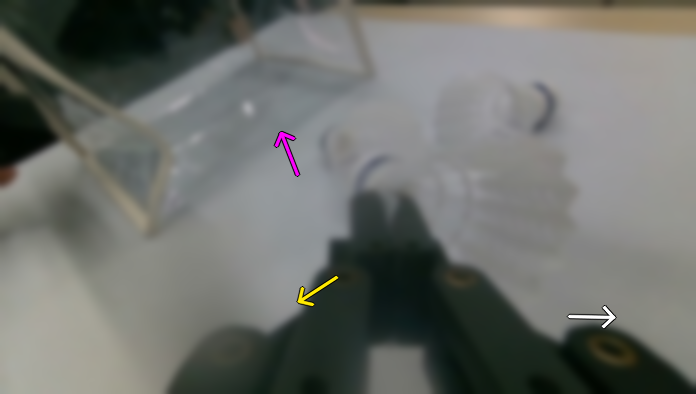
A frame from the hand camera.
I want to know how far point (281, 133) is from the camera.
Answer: 31.6 cm
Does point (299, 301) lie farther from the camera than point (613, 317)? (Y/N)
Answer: Y
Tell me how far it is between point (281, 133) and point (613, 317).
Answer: 26.2 cm
